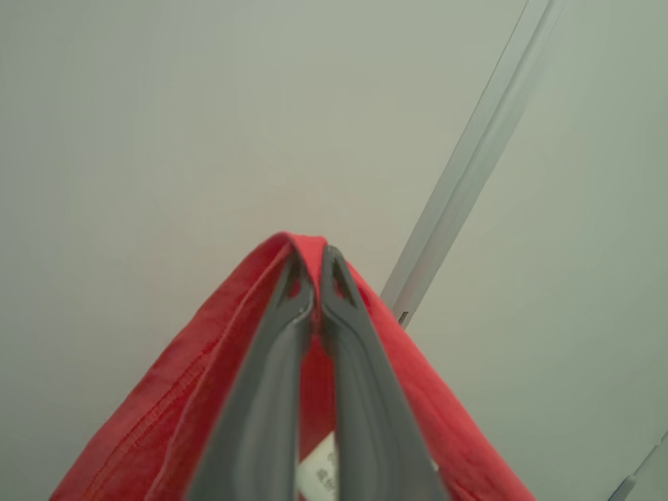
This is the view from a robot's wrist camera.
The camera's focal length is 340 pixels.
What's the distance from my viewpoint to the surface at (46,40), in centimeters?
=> 23.1 cm
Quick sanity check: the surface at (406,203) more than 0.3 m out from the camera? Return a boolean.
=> True
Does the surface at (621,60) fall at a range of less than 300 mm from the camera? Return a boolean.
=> False
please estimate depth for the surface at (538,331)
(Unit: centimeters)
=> 58.4 cm
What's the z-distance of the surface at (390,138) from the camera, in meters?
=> 0.367 m
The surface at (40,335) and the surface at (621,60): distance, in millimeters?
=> 765 mm
